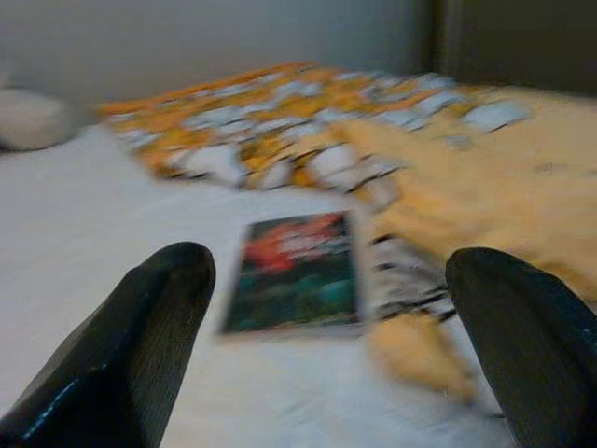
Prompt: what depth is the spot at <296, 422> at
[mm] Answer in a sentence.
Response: By my estimate, the spot at <296, 422> is 297 millimeters from the camera.

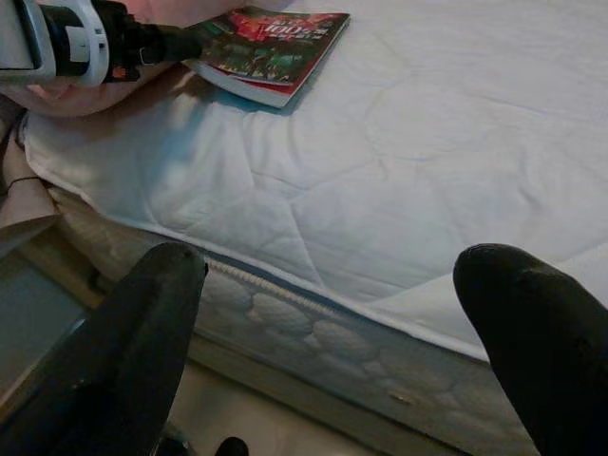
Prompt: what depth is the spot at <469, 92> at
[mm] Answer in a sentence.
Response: By my estimate, the spot at <469, 92> is 355 millimeters from the camera.

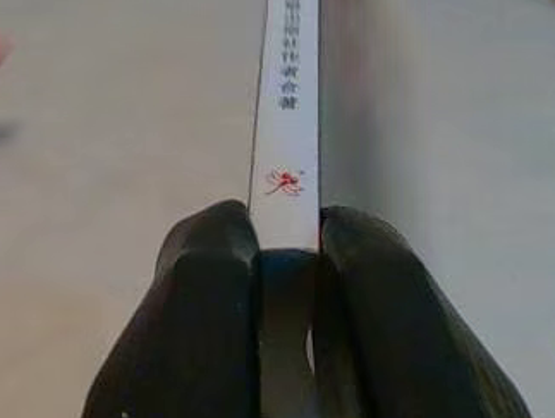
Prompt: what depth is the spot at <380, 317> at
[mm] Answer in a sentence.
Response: By my estimate, the spot at <380, 317> is 71 millimeters from the camera.

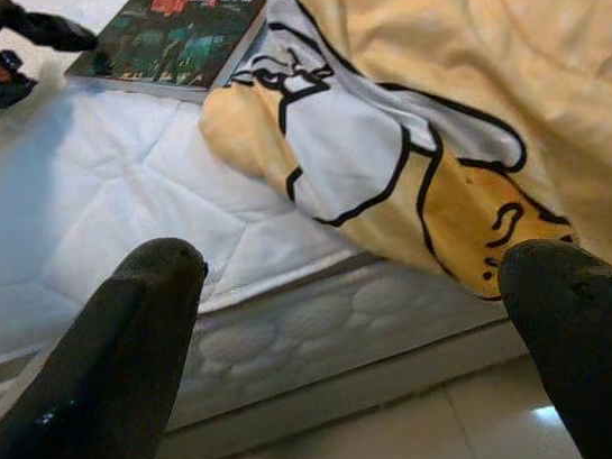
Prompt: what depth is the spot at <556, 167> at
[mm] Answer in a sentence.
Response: By my estimate, the spot at <556, 167> is 311 millimeters from the camera.

